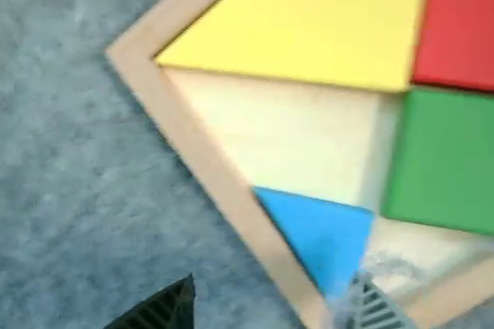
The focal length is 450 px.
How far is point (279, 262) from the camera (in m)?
0.138
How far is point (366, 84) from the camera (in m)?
0.122
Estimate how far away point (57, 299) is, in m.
0.164
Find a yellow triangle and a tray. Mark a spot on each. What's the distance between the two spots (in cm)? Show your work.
Yellow triangle: pixel (307, 31), depth ~ 12.2 cm
Tray: pixel (186, 148), depth ~ 13.6 cm
Offset in the image plane ~ 4.4 cm
Depth offset = 13.6 - 12.2 = 1.4 cm
Total distance = sqrt(offset in the image plane**2 + depth offset**2) = sqrt(4.4**2 + 1.4**2) = 4.6 cm
